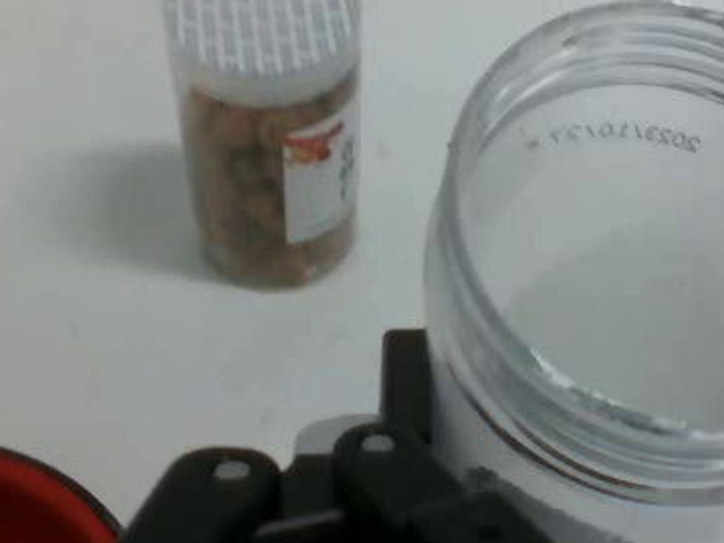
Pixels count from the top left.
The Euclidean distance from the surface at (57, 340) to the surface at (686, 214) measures 31 cm.
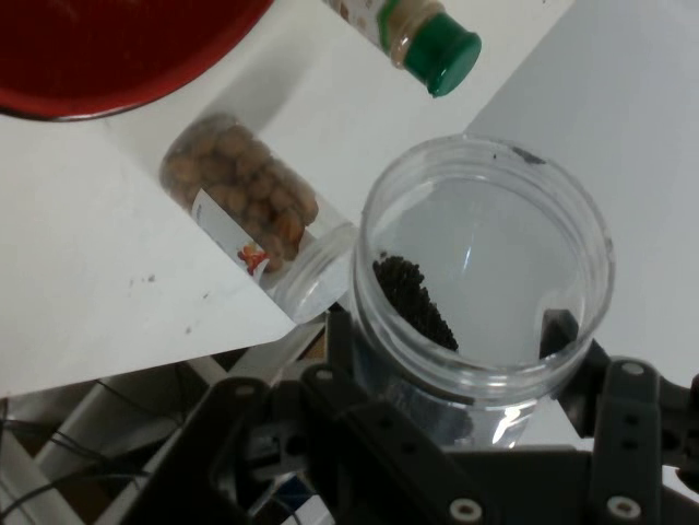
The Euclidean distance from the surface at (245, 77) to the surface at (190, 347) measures 32 cm.
